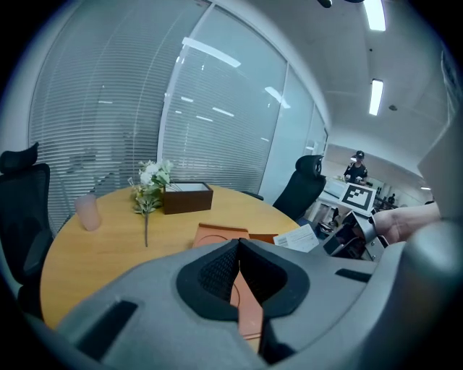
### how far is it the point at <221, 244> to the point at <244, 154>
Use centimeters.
100.8

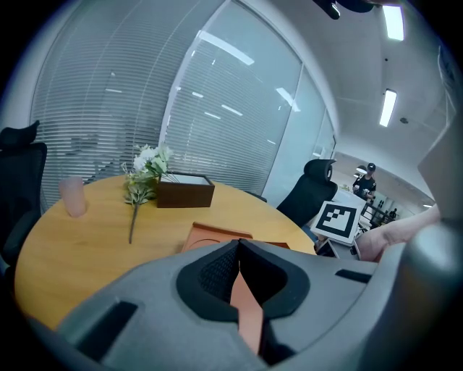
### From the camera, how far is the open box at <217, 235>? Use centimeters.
21.3

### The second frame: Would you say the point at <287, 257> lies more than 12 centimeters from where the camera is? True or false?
false

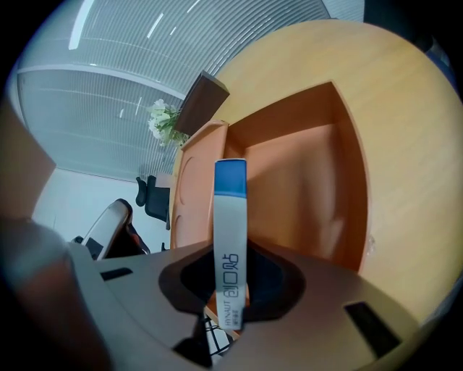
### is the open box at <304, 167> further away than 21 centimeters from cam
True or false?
false

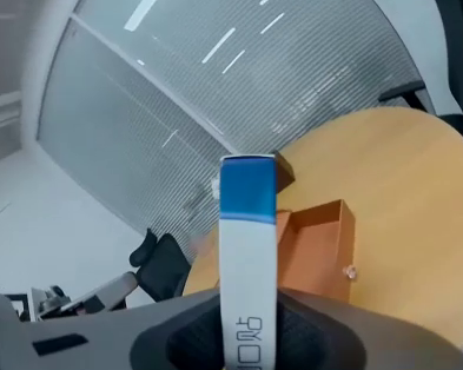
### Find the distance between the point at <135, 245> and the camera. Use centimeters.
137.7

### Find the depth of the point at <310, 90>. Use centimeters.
77.7

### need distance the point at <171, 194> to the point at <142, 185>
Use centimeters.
23.2

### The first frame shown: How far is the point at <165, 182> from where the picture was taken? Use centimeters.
37.5

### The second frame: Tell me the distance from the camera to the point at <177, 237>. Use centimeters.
25.1

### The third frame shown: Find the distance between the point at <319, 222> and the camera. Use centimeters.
8.4

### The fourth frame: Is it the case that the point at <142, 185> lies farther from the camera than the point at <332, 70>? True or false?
true

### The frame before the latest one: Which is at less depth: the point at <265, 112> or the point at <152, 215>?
point at <265, 112>

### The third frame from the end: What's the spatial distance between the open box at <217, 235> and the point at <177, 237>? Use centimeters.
12.6

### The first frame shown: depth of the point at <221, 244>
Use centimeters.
9.4

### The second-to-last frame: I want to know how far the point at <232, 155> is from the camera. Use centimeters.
14.5

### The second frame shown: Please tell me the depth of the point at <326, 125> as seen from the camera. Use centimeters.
170.1

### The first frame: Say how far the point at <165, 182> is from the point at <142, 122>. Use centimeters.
49.1

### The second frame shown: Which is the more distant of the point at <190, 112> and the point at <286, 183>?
point at <286, 183>

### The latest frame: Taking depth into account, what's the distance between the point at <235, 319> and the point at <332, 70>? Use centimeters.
101.3

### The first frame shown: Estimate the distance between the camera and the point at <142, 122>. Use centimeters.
49.7

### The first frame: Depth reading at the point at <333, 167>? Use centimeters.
308.6

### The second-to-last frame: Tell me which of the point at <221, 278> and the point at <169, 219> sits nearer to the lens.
point at <221, 278>

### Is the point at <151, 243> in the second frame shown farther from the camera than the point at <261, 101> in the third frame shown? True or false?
true

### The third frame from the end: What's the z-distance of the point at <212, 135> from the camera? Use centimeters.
72.9

